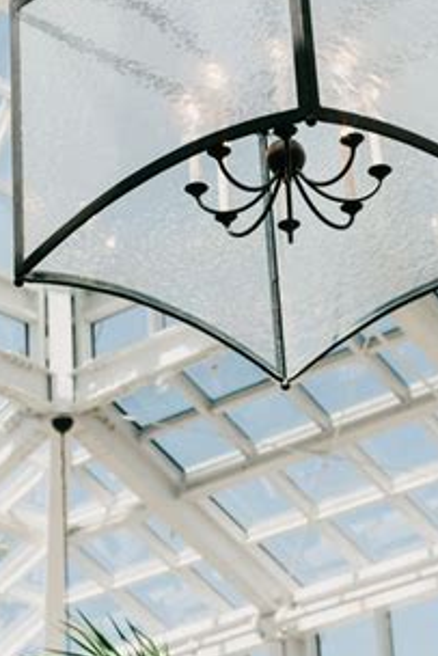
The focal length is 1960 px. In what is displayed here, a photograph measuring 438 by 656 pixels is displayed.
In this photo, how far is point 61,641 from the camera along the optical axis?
1293 centimetres

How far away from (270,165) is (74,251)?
420mm

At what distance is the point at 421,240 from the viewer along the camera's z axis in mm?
3960

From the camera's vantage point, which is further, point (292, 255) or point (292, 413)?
point (292, 413)

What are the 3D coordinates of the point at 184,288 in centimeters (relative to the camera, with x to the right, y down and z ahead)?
(-7, -8, 410)

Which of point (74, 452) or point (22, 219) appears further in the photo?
point (74, 452)

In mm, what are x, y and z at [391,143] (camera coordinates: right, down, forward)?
(350, -374, 3975)

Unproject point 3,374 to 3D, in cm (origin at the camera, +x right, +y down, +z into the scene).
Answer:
(-136, 29, 1238)

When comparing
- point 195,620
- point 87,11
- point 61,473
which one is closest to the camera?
point 87,11

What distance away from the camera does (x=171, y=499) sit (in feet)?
46.2

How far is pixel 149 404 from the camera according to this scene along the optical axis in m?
13.5

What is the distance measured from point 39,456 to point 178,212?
33.1ft

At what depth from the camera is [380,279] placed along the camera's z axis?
405 cm

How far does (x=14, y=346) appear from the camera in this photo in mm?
12851

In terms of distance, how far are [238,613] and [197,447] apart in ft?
5.47

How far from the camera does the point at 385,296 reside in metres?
4.04

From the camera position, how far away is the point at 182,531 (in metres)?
14.2

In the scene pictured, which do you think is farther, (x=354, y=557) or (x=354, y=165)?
(x=354, y=557)

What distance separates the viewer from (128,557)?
1490 cm

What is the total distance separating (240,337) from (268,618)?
424 inches

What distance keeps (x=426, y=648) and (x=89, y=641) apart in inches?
455

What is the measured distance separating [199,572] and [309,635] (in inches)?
37.6

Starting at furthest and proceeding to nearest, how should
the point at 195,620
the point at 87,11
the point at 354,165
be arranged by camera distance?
the point at 195,620 → the point at 354,165 → the point at 87,11
